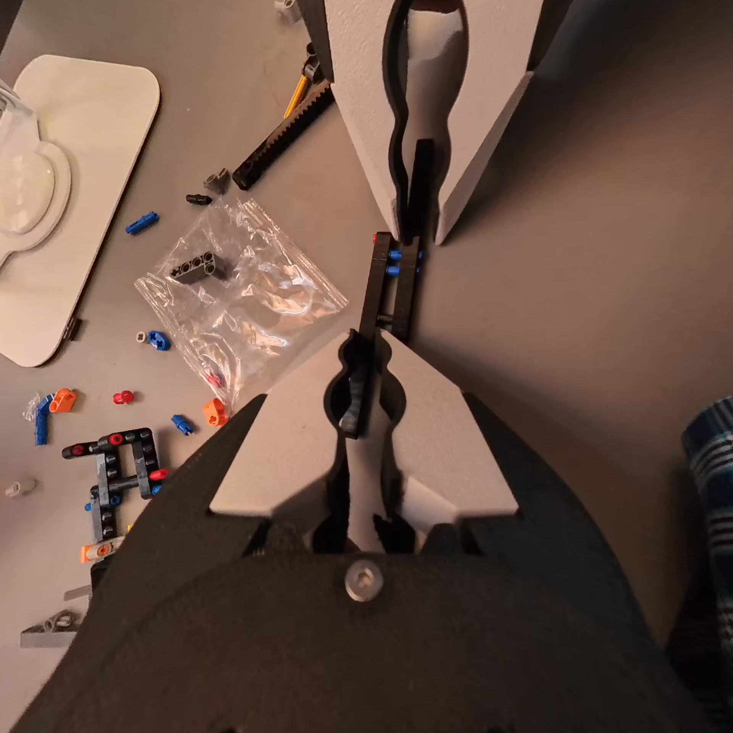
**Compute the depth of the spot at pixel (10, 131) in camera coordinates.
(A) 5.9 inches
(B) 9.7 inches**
B

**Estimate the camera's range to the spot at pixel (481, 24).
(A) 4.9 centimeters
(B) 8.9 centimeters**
B

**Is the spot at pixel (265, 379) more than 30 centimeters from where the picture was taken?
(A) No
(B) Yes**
A

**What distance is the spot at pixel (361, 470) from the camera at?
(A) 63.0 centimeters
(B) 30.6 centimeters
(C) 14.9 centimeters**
C

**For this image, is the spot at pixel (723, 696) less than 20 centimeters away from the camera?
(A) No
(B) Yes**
B

